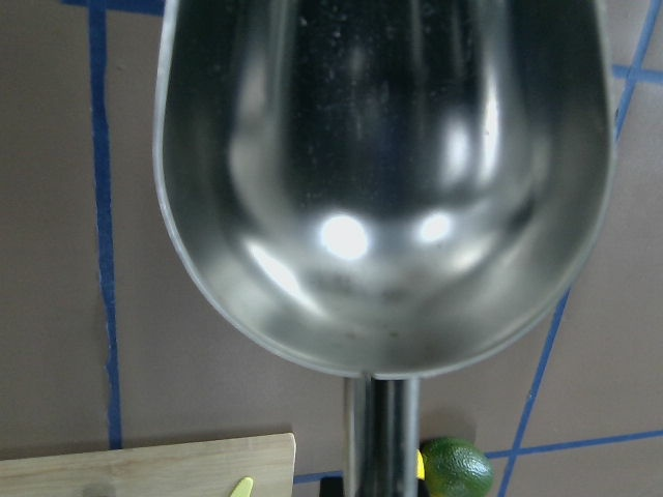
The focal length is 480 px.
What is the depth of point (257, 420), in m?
0.422
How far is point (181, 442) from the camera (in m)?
0.411
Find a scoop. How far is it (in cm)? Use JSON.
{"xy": [383, 173], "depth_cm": 16.5}
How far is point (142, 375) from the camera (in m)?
0.378
